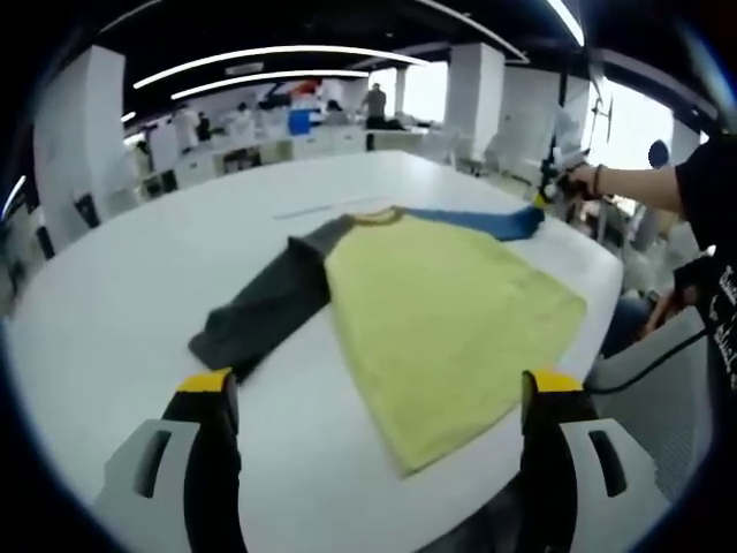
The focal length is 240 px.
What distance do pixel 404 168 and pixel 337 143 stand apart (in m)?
1.714

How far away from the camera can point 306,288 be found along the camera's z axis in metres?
0.317

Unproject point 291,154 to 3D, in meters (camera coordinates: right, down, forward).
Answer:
(-0.843, -1.139, 2.111)

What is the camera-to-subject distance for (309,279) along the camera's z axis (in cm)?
33.0

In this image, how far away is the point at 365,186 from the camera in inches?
26.68

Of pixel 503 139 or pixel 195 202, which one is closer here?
pixel 195 202

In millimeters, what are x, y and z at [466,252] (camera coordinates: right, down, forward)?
(155, -31, 404)

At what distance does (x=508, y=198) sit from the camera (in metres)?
0.698

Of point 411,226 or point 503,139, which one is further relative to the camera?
point 503,139

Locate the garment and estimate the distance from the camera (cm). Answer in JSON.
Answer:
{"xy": [443, 307], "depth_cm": 30.0}

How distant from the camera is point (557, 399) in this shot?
0.064m

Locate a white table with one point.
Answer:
(104, 311)

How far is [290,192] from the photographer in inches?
24.77

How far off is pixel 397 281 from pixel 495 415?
0.698ft

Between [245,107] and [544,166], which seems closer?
[544,166]

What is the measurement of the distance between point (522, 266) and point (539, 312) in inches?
4.33

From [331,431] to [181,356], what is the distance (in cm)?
20.1

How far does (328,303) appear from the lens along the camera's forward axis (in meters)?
0.303

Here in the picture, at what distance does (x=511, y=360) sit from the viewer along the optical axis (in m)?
0.232
